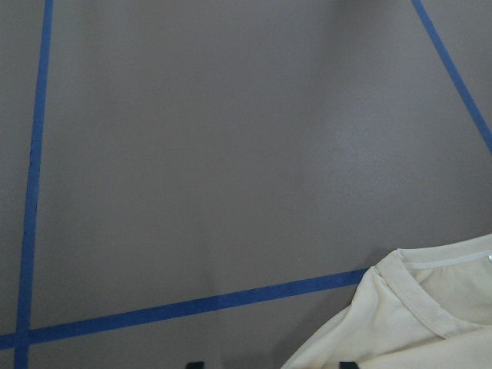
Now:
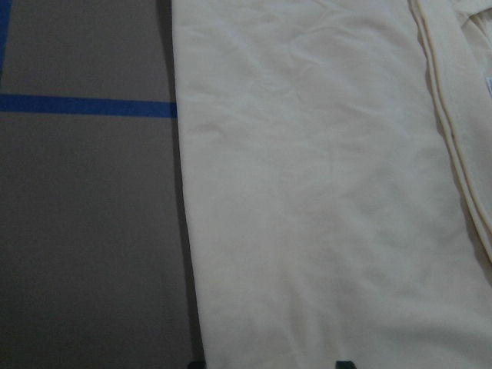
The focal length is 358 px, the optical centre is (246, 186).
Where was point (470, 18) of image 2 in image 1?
out of view
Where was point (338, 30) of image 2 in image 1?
out of view
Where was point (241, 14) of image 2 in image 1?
out of view
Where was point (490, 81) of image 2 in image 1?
out of view
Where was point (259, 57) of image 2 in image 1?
out of view
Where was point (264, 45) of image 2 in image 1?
out of view
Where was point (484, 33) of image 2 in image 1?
out of view
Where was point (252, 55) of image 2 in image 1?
out of view
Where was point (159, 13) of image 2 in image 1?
out of view
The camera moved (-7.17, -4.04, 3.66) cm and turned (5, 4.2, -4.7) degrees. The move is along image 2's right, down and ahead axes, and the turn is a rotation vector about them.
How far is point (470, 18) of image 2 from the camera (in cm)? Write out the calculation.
Match in image 1: out of view, so can't triangulate
Estimated depth ~ 31.5 cm
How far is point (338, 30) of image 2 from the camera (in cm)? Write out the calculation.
Match in image 1: out of view, so can't triangulate
Estimated depth ~ 25.7 cm
